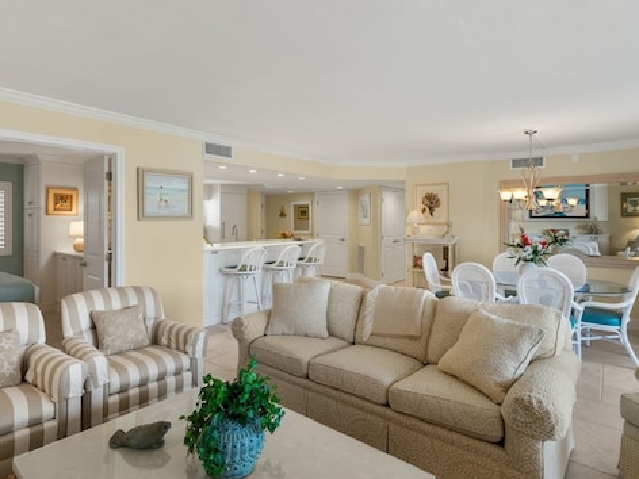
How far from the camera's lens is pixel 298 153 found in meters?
5.95

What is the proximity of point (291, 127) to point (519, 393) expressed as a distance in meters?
3.26

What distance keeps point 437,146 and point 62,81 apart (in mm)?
4397

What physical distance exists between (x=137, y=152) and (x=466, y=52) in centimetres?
311

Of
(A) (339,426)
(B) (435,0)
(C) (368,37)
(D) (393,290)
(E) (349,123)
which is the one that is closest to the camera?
(B) (435,0)

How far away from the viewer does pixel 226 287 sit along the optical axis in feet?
18.1

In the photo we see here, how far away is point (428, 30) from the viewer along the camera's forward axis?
210cm

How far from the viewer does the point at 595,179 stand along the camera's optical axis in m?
5.45

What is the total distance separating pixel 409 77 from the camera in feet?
9.20

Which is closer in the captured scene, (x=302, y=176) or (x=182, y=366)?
(x=182, y=366)

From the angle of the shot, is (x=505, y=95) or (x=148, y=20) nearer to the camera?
(x=148, y=20)

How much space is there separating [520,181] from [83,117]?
5558 mm

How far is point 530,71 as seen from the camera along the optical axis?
2.69 m

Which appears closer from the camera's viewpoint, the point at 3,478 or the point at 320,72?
the point at 3,478

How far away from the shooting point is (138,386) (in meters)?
2.71

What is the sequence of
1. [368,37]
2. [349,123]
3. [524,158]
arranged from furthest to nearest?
[524,158], [349,123], [368,37]

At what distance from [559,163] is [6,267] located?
8069 millimetres

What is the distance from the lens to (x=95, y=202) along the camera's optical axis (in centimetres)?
401

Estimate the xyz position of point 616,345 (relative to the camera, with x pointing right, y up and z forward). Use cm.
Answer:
(325, -116, 472)

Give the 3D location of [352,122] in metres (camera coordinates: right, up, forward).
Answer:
(0.33, 1.19, 4.09)

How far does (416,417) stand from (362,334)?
881 millimetres

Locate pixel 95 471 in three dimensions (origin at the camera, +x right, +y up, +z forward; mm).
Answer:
(-896, -922, 1626)

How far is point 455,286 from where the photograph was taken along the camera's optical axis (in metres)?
4.09
